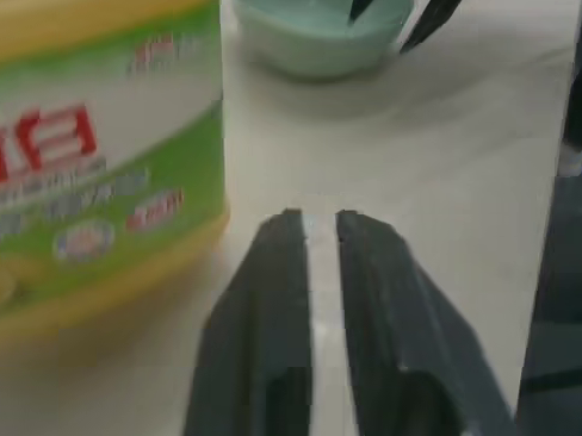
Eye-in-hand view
> Please report the distance between the lens and the point at (86, 17).
11.1 cm
> Verify: the point at (177, 137) has smaller depth from the camera than the point at (209, 170).
Yes
> Work out whether the point at (45, 170) or the point at (44, 25) is the more distant one.
The point at (45, 170)
> Checking: how far is the point at (106, 32) from my camera right now?
11.7 cm
> Where along the depth axis is the point at (121, 274), counting from the camera?
18.8 cm
> Estimate the distance that separates the point at (44, 25) and the point at (121, 274).
10.5 cm
